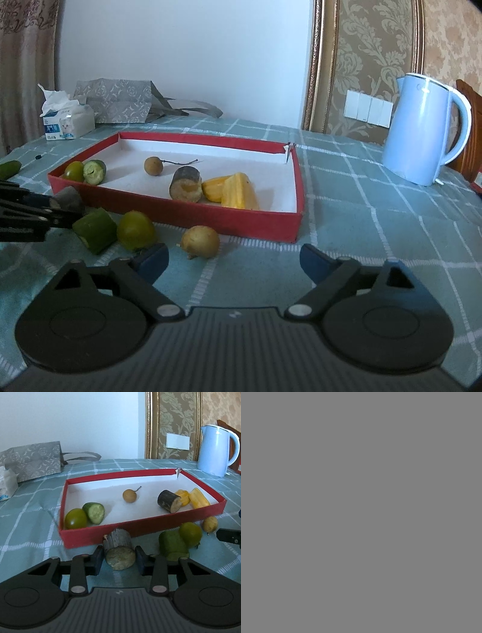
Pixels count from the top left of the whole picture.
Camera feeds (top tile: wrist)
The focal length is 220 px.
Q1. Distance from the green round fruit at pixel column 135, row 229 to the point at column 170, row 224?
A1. ~0.047 metres.

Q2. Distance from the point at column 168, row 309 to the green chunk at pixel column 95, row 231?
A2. ~0.144 metres.

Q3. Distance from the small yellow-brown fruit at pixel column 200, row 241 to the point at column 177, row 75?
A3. ~0.780 metres.

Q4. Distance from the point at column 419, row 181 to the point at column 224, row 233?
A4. ~0.438 metres.

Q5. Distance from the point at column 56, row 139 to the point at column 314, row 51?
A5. ~0.775 metres.

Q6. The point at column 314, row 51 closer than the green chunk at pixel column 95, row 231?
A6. No.

